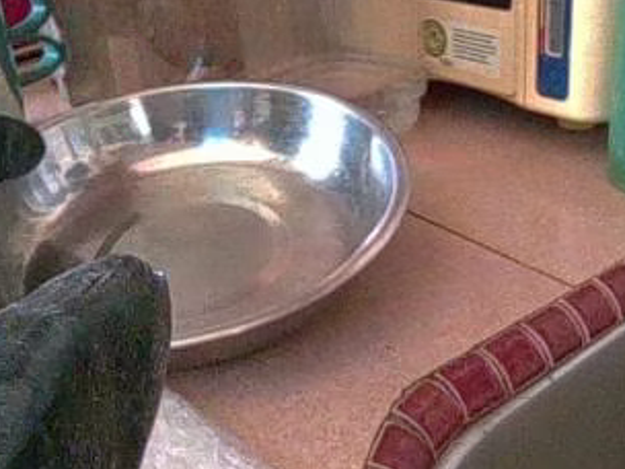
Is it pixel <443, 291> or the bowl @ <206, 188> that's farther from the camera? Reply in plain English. The bowl @ <206, 188> is more distant.
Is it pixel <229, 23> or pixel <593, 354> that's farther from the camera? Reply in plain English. Pixel <229, 23> is more distant.
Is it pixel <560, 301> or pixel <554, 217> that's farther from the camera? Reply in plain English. Pixel <554, 217> is more distant.
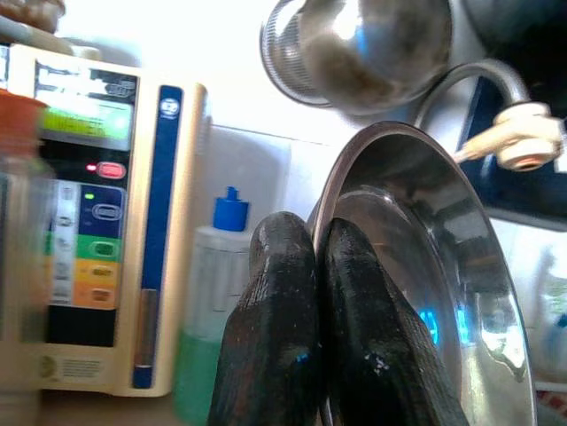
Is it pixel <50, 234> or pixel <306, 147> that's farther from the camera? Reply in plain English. Pixel <306, 147> is more distant.
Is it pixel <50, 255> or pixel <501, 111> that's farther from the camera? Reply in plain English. Pixel <501, 111> is more distant.
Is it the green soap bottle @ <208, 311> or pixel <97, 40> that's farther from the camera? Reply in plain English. Pixel <97, 40> is more distant.
